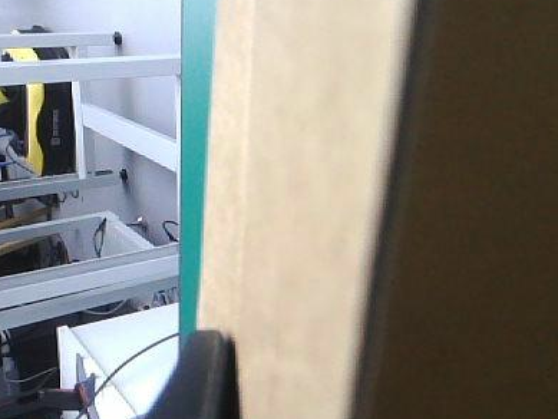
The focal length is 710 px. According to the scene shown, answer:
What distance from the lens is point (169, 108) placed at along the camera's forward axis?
6.847 feet

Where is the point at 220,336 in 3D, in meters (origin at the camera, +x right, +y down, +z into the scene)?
(-0.009, 0.020, 0.112)

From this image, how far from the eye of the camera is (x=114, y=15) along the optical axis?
2328mm

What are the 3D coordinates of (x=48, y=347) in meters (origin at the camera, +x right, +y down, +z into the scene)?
(-0.656, 0.394, 1.991)

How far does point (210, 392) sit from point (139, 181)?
2320 mm

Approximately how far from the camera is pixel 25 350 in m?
2.070

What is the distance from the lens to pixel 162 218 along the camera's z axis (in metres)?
2.248

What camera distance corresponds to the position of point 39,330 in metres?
1.981

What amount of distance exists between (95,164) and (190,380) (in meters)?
2.664

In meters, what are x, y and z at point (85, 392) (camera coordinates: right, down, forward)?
(-0.415, 0.392, 1.509)

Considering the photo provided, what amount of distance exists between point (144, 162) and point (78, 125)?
17.07 inches

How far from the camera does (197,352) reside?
0.106m

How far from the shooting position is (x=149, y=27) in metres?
2.132

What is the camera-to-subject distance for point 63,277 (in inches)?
69.21

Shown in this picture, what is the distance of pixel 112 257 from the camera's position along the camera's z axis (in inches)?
74.14
